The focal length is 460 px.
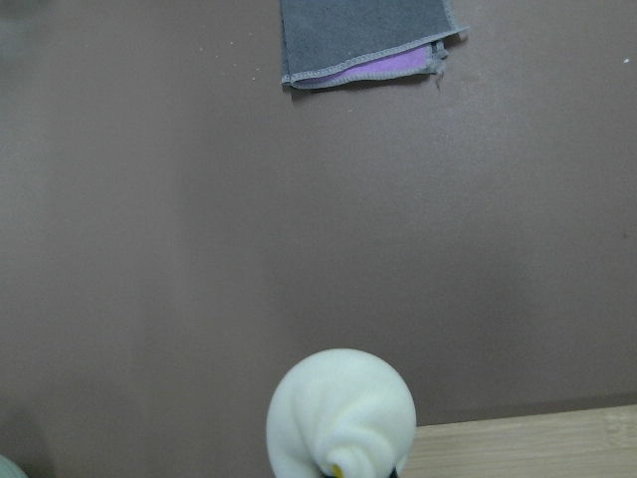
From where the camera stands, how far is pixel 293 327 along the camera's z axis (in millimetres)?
321

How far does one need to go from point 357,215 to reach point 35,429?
0.946ft

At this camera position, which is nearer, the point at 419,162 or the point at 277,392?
the point at 277,392

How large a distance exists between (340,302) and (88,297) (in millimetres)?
198

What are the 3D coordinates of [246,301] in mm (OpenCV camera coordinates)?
(-53, 46, 332)

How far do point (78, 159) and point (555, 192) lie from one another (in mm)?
368

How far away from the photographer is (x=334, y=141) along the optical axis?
1.124ft

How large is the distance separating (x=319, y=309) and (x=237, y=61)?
0.690 ft

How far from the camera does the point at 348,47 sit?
13.63 inches

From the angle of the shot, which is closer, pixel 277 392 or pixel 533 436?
pixel 277 392

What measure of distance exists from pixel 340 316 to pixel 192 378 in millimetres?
115

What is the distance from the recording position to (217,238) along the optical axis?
0.345 meters

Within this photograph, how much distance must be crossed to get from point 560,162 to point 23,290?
1.359 ft

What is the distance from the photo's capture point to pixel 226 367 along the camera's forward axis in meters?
0.325

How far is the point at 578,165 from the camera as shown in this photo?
305mm

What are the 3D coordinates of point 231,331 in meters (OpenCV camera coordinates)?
(-0.063, 0.067, 0.329)

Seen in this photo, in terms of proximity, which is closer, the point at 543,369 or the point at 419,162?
the point at 543,369

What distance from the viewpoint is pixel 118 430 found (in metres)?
0.330

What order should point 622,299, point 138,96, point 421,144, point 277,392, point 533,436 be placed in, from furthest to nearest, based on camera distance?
point 138,96, point 421,144, point 622,299, point 533,436, point 277,392

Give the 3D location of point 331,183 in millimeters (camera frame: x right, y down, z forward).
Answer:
(9, -39, 337)

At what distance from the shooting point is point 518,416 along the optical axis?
11.15 inches

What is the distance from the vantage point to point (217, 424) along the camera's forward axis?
1.044 ft

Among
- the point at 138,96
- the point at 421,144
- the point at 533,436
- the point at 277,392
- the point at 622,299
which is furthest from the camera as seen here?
the point at 138,96
